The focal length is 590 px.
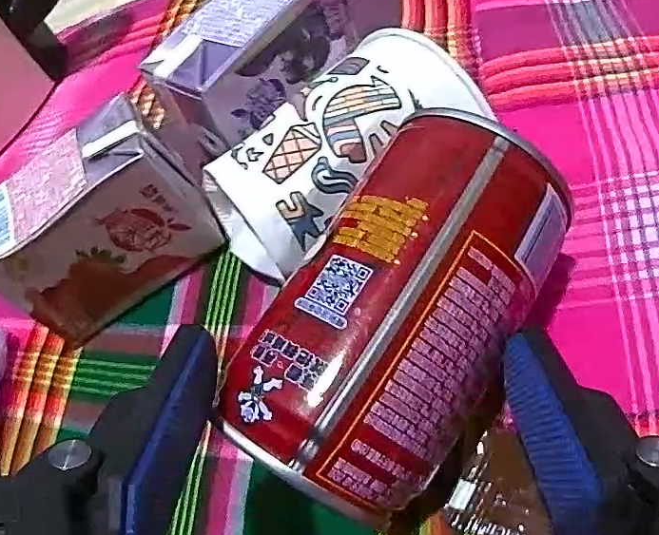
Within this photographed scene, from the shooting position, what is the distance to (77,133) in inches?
6.83

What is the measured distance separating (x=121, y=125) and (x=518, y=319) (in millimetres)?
125

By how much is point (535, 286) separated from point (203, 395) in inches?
2.90

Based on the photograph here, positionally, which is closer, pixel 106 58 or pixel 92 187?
pixel 92 187

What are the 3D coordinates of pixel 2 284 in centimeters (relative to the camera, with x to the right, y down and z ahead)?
(-10.5, 0.8, 16.8)

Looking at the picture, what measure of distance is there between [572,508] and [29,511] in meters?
0.076

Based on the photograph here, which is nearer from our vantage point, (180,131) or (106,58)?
(180,131)

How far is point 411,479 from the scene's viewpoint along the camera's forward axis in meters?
0.112

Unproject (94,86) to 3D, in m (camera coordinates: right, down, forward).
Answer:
(-0.131, -0.097, 0.296)

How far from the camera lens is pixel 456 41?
8.41 inches

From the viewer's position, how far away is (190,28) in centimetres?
18.4

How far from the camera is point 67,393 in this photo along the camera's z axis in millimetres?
189

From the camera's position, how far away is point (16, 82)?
29.5 centimetres

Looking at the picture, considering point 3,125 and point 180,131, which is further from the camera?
point 3,125

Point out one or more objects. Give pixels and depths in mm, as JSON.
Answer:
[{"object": "can", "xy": [403, 315], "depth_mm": 110}, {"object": "tipped paper cup", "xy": [332, 144], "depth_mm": 161}]

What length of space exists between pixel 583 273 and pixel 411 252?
0.064 meters

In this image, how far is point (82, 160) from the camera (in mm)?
166

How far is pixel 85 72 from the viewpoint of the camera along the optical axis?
31.1 cm
